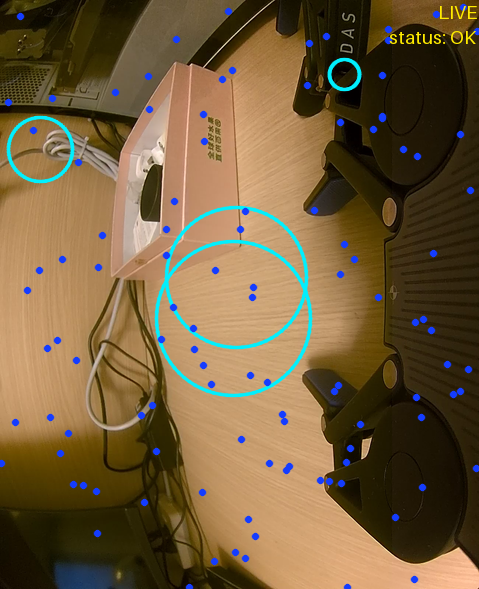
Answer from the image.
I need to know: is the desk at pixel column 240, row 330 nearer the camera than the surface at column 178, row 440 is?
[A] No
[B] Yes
B
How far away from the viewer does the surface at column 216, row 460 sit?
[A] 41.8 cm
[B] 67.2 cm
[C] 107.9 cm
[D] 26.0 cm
D
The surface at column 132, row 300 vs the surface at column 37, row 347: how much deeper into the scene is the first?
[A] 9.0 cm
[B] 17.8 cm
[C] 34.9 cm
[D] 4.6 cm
A
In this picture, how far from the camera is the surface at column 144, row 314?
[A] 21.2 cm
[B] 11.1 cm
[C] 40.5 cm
C
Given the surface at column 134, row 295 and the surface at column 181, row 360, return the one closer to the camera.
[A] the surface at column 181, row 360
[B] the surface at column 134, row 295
A
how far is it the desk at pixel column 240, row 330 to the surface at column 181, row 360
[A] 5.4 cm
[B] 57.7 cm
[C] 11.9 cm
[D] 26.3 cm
C
